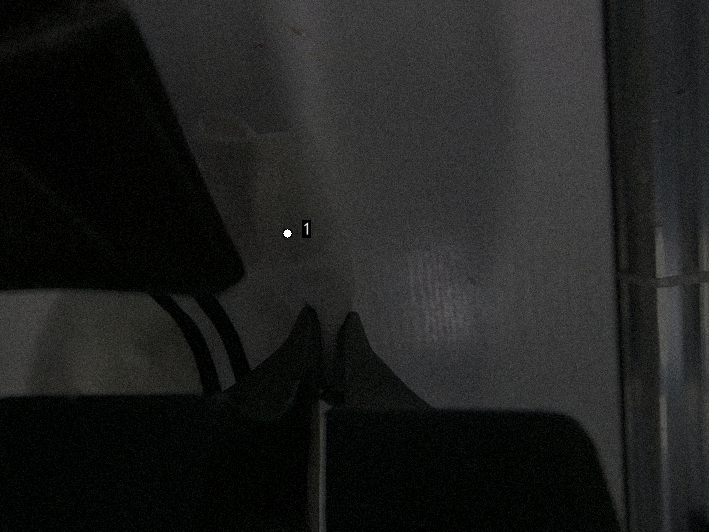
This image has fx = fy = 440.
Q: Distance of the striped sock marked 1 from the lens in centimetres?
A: Seen from the camera, the striped sock marked 1 lies at a depth of 13.9 cm.
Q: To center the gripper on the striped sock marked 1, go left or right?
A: Aligning the TCP with the striped sock marked 1 requires a shift to the left.
